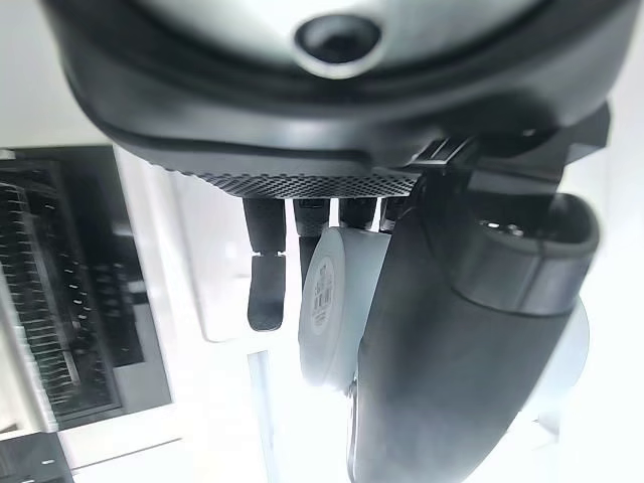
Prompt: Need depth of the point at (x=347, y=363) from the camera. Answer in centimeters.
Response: 9.4 centimeters

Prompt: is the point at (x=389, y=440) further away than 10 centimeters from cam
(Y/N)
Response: N

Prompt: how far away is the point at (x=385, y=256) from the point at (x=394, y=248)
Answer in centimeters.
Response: 0.4 centimeters

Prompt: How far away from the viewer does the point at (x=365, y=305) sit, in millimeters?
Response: 92 millimeters

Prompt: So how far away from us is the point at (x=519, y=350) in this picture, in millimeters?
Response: 59 millimeters

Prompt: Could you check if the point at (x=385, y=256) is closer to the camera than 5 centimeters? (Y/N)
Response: N

